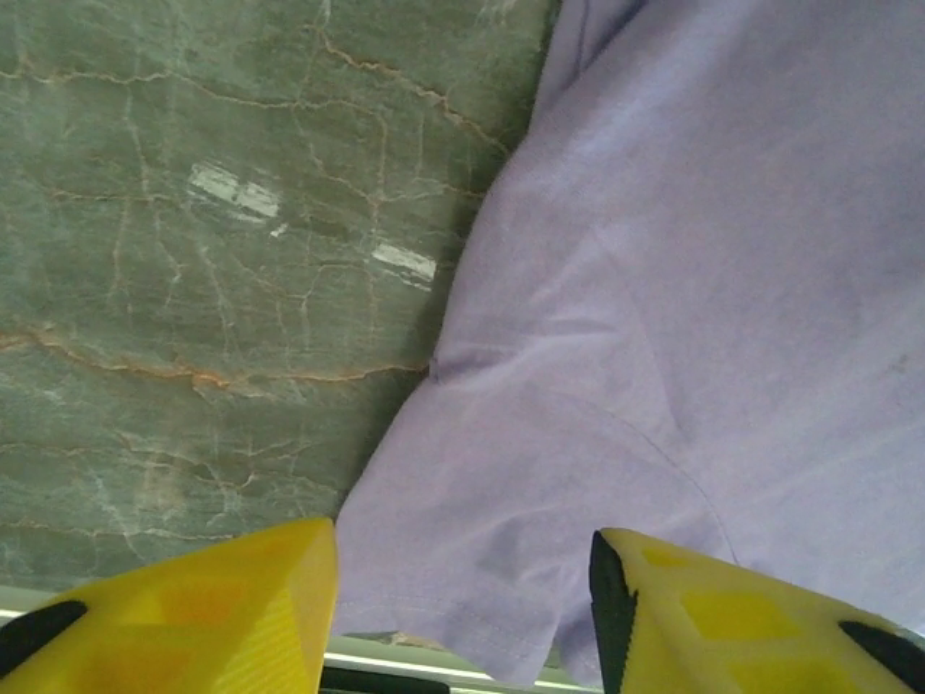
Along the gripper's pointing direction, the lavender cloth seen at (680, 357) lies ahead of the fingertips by 2.8 in.
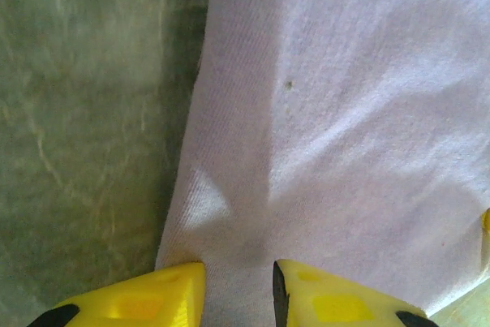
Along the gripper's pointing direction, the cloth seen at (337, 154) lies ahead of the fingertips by 0.8 in.
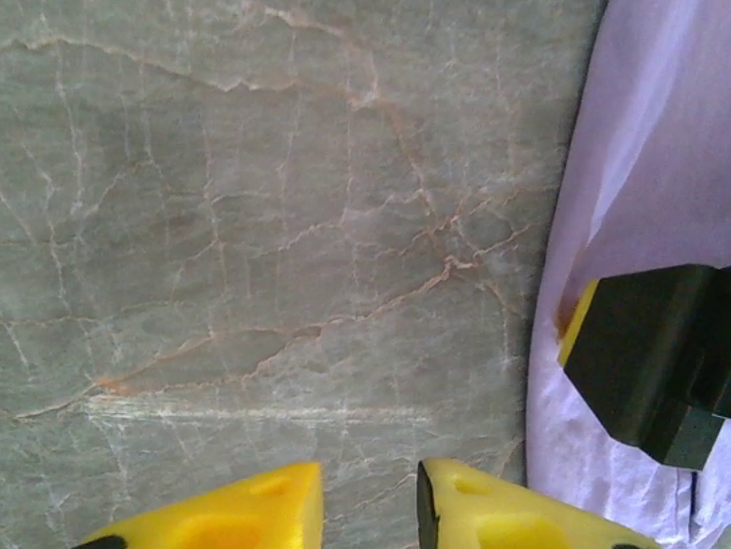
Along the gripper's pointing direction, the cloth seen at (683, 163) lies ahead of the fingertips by 6.3 in.
